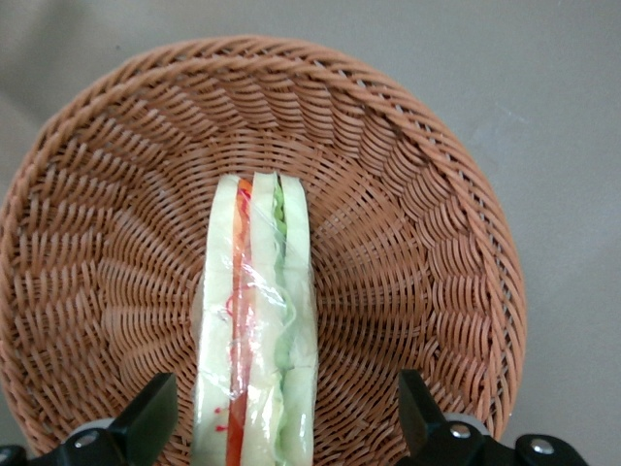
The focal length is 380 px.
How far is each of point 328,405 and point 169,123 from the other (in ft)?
0.657

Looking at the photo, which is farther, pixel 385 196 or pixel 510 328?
pixel 385 196

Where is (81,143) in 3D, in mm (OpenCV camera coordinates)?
(-131, -54, 210)

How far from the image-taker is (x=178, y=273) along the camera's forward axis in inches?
9.69

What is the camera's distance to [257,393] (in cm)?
14.0

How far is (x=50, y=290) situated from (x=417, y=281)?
0.749 ft

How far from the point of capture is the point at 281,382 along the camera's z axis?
0.144 metres

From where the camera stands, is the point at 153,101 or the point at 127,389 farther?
the point at 127,389

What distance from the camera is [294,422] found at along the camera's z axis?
14.1 centimetres

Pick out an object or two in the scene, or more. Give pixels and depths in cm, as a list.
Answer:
- sandwich (257, 331): 15.3 cm

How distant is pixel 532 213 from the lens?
231 mm

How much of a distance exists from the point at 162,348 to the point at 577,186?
0.282 m

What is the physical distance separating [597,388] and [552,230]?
104 mm

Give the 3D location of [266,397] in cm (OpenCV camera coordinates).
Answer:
(-1.7, 5.9, 13.9)

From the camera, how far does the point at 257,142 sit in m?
0.230

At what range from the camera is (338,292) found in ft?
0.771

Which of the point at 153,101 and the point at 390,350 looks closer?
the point at 153,101

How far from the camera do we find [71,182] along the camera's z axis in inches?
8.68
